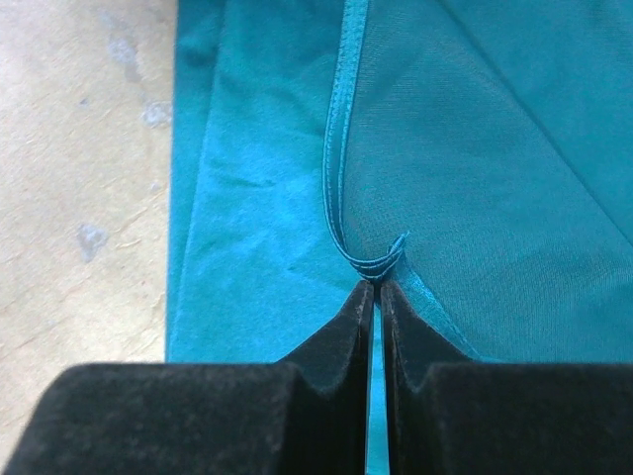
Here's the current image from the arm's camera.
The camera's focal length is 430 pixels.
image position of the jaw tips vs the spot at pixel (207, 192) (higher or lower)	lower
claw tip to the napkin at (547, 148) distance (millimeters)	90
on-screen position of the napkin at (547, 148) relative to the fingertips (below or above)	above
